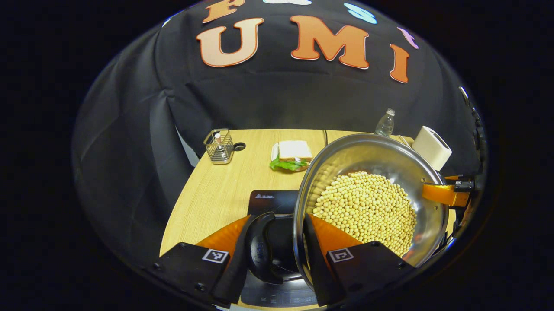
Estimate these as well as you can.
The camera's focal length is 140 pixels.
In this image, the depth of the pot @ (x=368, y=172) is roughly 18.6 centimetres.
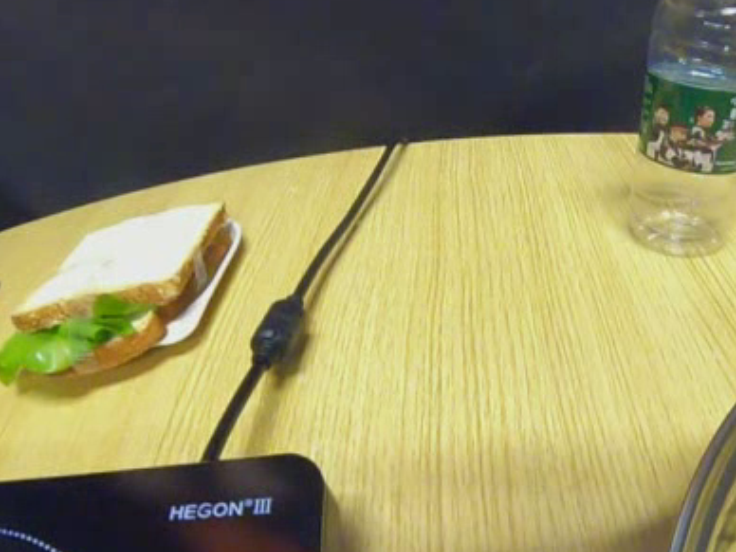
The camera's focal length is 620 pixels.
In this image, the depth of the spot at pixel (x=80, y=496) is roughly 16.1 centimetres.
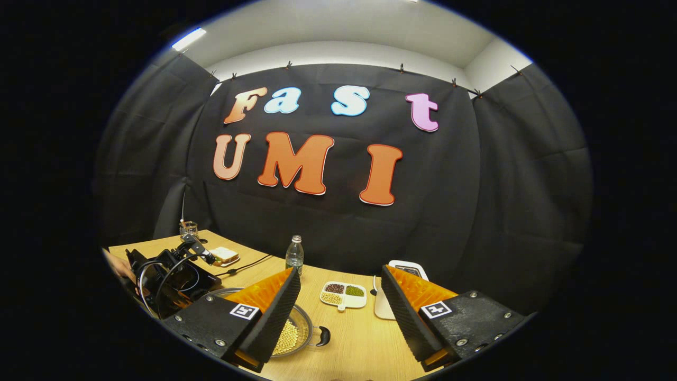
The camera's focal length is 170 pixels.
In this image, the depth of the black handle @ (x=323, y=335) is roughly 29.9 centimetres.
